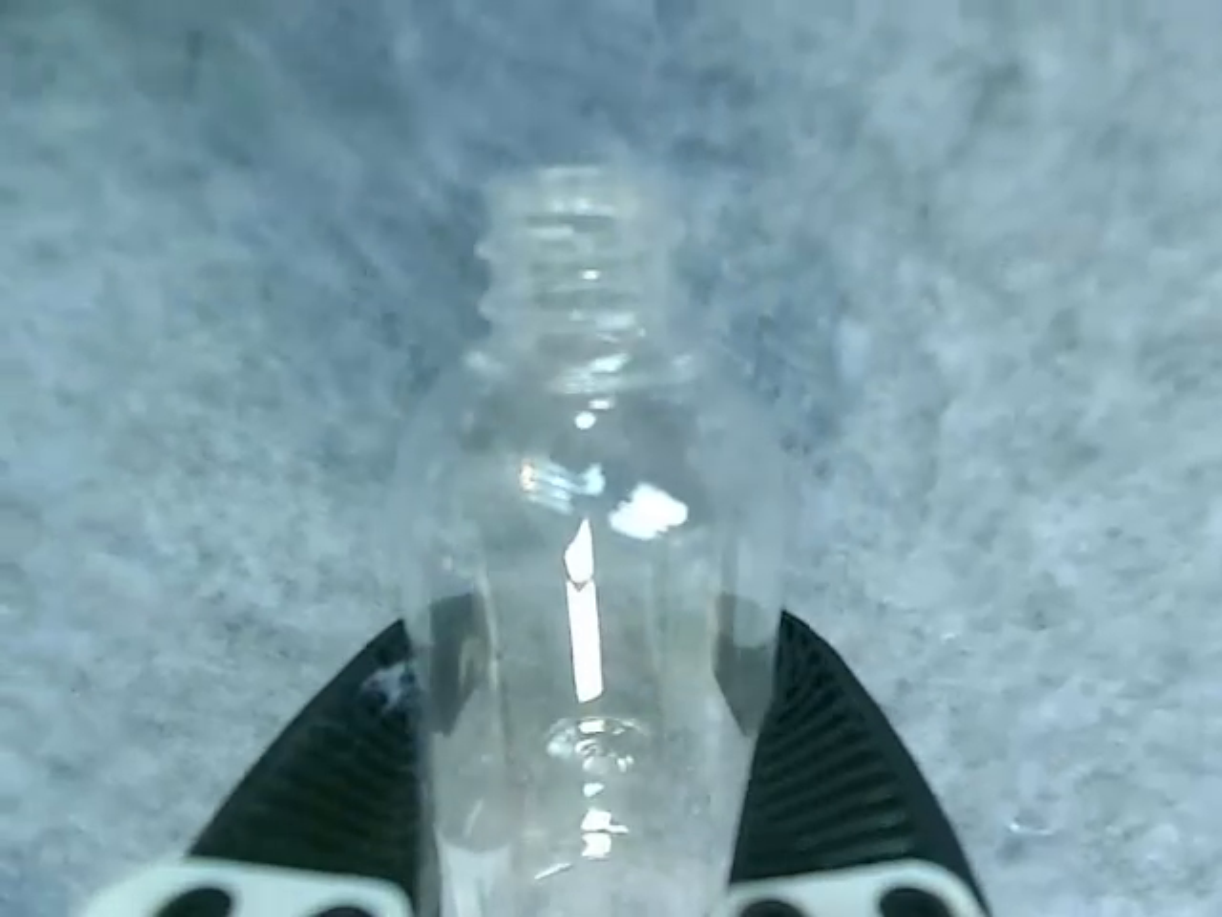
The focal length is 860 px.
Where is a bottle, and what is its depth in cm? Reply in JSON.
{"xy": [587, 507], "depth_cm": 10.5}
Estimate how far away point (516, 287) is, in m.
0.097
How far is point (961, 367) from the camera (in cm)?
10.1
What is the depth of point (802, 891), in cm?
7.6
